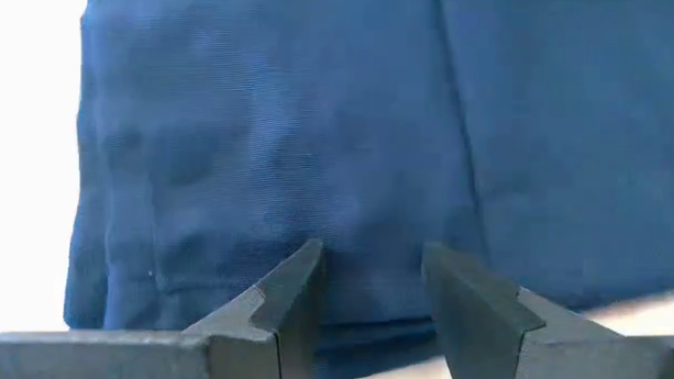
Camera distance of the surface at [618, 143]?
4.6 in.
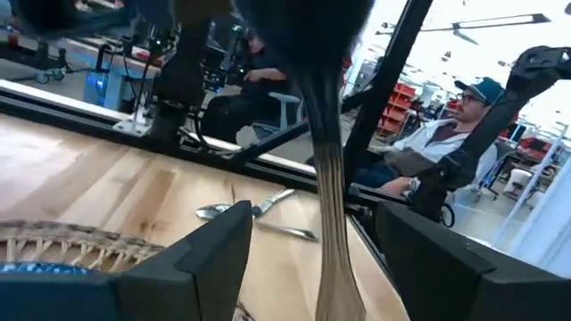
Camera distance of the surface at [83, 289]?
1.4 in.
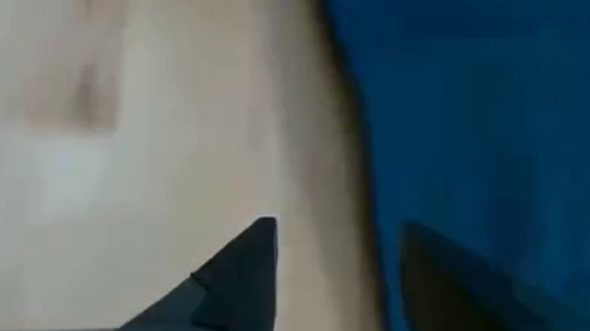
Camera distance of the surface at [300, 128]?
6.7 in.
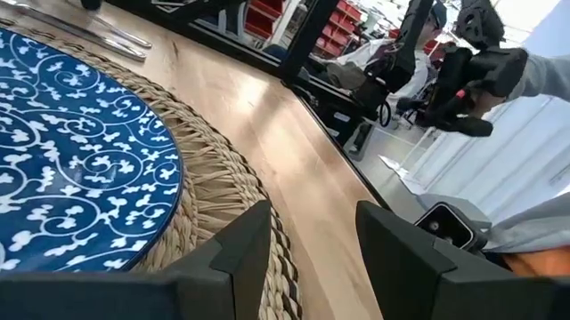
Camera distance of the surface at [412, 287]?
2.6 in.
